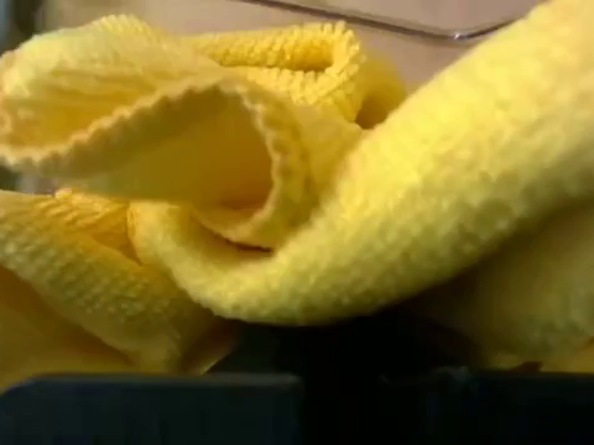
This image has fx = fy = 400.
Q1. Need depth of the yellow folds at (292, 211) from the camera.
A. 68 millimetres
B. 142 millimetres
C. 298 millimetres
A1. A. 68 millimetres

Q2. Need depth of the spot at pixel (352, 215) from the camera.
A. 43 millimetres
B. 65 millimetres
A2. B. 65 millimetres

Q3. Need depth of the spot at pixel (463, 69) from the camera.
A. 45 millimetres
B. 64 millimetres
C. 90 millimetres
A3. B. 64 millimetres

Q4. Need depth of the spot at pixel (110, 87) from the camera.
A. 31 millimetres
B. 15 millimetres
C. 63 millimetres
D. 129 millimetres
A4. C. 63 millimetres

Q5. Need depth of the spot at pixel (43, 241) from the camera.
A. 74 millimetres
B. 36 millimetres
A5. A. 74 millimetres

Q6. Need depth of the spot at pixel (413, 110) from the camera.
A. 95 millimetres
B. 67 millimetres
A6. B. 67 millimetres

